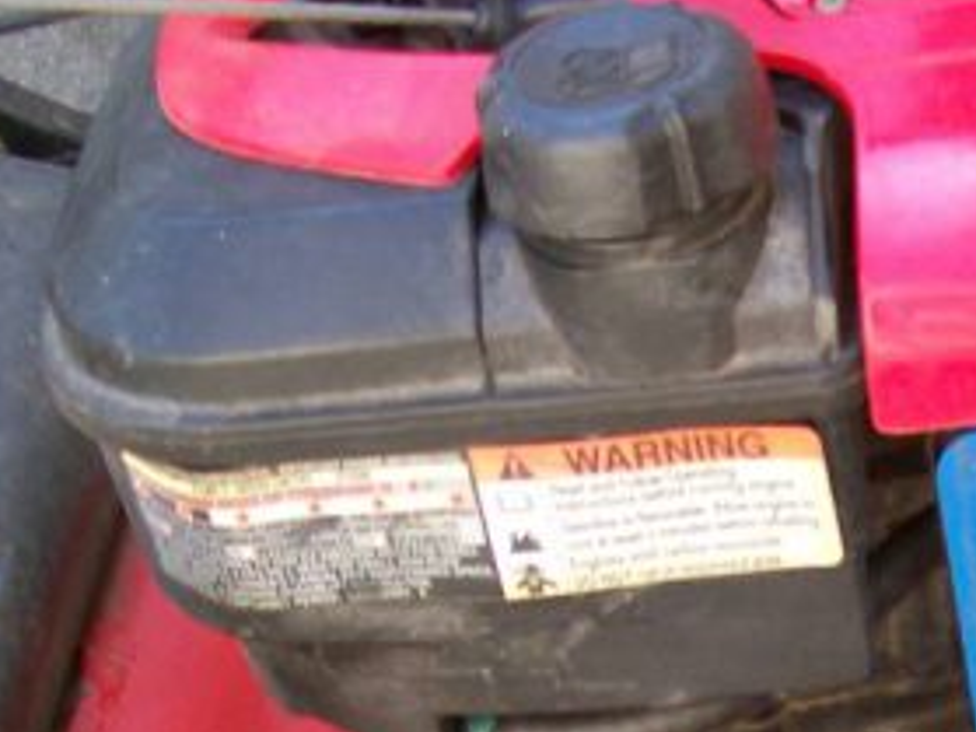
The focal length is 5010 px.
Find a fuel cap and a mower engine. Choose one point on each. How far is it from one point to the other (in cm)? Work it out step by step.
Fuel cap: pixel (624, 124), depth ~ 94.8 cm
Mower engine: pixel (778, 579), depth ~ 103.9 cm
Offset in the image plane ~ 8.2 cm
Depth offset = 103.9 - 94.8 = 9.1 cm
Straight-line distance = sqrt(offset in the image plane**2 + depth offset**2) = sqrt(8.2**2 + 9.1**2) = 12.2 cm
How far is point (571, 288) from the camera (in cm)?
98.3
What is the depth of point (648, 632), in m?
1.05
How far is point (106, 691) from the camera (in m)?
1.25
